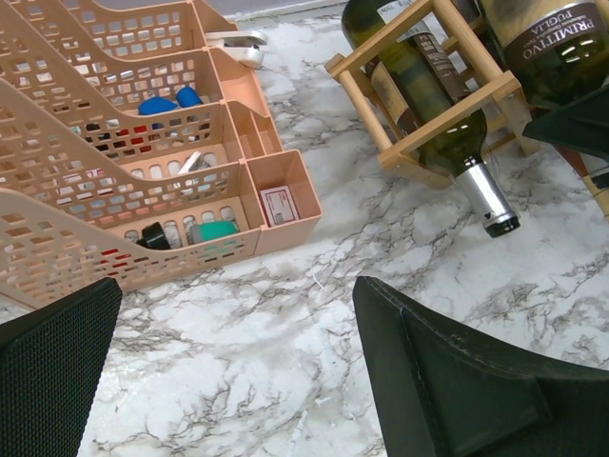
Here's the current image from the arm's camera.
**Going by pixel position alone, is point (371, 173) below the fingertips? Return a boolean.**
False.

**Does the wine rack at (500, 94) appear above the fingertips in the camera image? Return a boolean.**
True.

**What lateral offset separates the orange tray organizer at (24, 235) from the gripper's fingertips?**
15.0 cm left.

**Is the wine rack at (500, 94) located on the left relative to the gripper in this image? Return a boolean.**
false

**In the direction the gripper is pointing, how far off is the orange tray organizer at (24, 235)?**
About 9.8 cm, forward only.

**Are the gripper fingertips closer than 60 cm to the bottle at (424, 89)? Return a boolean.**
true

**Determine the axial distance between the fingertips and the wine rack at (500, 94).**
Estimated 21.8 cm.

